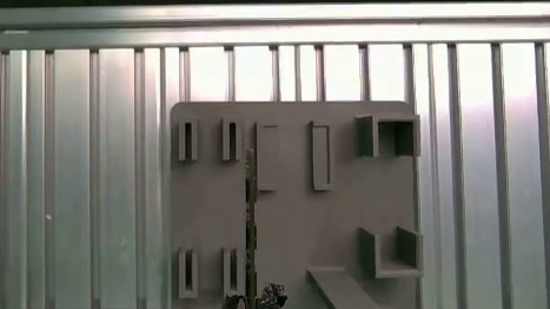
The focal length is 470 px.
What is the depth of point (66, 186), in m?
0.40
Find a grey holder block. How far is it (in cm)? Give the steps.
Pixel: (392, 255)
Edges: (360, 253), (420, 252)
Apparent span = √((420 − 360)² + (253 − 252)²) = 60 px
Real span ≈ 4.7 cm
Distance from the camera = focal length × real span ÷ apparent span = 470 × 4.7 ÷ 60 = 36.8 cm
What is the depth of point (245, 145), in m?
0.40
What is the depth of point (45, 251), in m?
0.40
